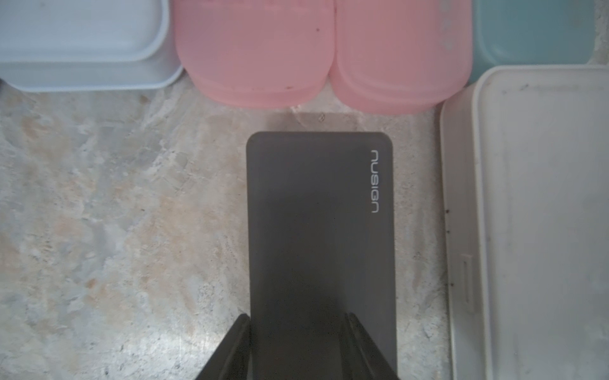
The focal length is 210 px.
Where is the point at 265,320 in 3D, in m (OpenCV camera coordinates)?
(-0.014, 0.051, 0.097)

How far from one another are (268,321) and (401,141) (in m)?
0.117

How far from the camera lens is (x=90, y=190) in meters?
0.111

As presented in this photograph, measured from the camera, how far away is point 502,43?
0.394ft

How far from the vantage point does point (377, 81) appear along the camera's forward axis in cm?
11.3

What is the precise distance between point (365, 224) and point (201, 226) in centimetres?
8.6

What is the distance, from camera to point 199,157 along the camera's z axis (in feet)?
0.382

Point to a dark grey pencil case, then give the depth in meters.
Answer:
[319, 214], 0.102 meters

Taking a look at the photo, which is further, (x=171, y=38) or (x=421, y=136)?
(x=421, y=136)

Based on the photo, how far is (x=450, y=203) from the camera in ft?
0.397

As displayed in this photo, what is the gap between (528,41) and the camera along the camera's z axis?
12.2 cm

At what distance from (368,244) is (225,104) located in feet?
0.326

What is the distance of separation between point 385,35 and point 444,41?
0.108 ft

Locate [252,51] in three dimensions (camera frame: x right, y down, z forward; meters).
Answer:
(-0.021, -0.067, 0.104)

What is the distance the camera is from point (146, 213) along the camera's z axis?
0.114 metres

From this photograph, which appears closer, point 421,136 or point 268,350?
point 268,350

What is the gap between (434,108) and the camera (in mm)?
129
